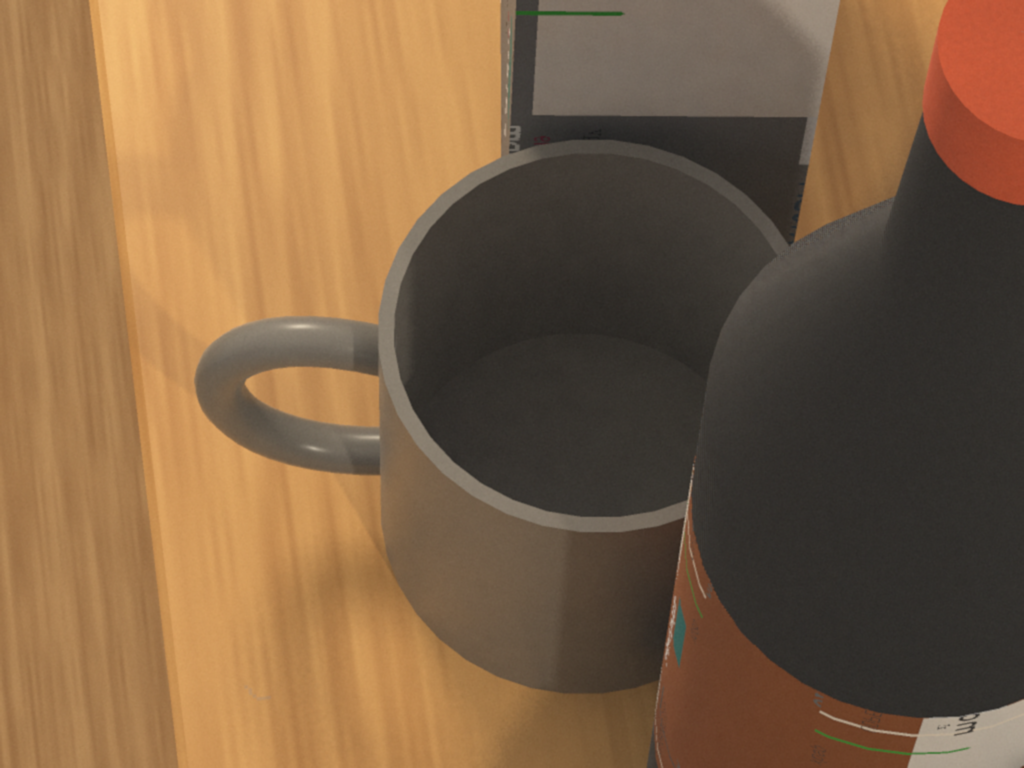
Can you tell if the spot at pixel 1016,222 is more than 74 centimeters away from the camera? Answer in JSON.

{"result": false}

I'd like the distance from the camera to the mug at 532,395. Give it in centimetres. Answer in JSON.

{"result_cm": 83.2}

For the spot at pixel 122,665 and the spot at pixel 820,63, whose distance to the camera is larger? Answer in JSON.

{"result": "spot at pixel 122,665"}

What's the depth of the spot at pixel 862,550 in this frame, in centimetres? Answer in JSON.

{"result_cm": 60.8}

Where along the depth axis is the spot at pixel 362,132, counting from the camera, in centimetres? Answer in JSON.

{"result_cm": 86.3}

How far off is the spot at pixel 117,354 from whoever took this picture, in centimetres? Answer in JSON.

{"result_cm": 153.2}

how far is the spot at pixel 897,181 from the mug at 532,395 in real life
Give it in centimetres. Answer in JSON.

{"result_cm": 9.6}

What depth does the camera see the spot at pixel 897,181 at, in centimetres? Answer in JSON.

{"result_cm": 86.1}

